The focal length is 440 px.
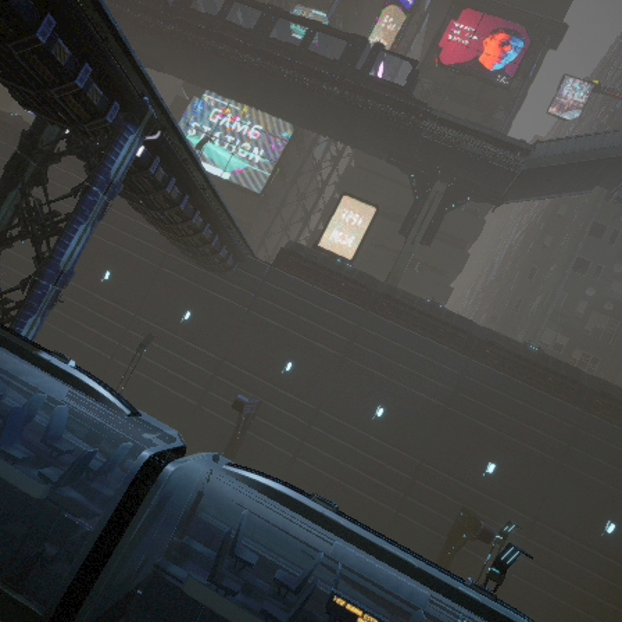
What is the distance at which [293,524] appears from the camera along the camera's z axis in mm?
22466

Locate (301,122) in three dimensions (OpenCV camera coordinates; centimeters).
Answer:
(-73, -1319, 3265)

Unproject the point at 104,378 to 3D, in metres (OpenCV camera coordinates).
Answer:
(-12.04, 3.98, 25.10)

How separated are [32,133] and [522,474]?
81.8 ft

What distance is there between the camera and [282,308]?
24967 millimetres

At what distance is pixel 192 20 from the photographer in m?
30.2

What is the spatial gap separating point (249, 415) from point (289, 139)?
25.6 meters

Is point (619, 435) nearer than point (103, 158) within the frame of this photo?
No

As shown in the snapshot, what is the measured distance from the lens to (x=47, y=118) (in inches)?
477

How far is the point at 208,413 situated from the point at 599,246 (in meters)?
30.5

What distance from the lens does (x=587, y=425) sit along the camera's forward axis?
2245cm

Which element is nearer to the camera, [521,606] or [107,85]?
[107,85]

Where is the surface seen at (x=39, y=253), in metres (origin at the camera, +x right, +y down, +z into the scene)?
(-7.68, -1.59, 12.36)

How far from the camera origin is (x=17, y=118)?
3027 cm

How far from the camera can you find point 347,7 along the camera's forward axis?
42.4m

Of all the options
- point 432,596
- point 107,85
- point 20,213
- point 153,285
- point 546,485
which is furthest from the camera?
point 153,285

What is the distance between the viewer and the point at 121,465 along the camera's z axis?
1860 centimetres

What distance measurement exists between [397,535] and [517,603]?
636 centimetres

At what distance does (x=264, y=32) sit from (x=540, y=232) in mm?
27190

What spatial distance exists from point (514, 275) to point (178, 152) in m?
34.6

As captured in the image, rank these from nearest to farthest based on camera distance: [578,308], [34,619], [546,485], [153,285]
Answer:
[34,619] < [546,485] < [153,285] < [578,308]

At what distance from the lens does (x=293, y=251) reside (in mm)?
26148

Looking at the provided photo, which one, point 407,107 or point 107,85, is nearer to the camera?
point 107,85
